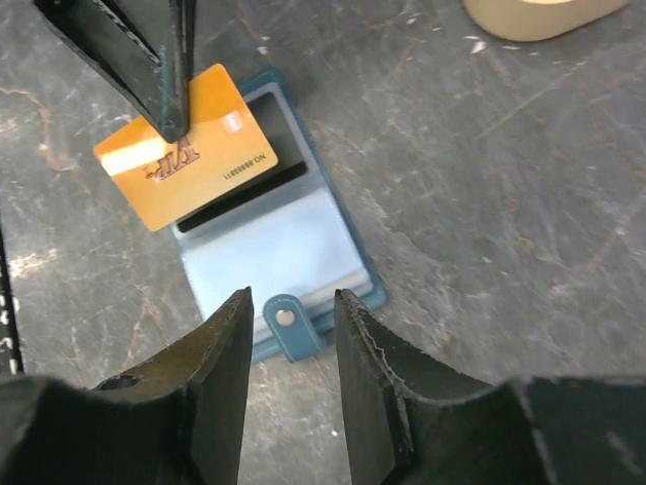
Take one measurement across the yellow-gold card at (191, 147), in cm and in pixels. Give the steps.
Actual size ≈ 7.9 cm
Endpoints: (121, 190), (250, 112)
Size in the image = √((250 − 121)² + (190 − 112)²) = 151 px
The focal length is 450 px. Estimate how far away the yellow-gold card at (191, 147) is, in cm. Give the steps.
Distance from the camera = focal length × actual size ÷ size in the image = 450 × 7.9 ÷ 151 = 23.5 cm
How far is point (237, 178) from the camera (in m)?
0.22
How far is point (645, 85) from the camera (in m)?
0.23
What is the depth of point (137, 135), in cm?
22.2
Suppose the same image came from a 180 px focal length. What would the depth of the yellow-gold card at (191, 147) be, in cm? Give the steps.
Distance from the camera = focal length × actual size ÷ size in the image = 180 × 7.9 ÷ 151 = 9.4 cm
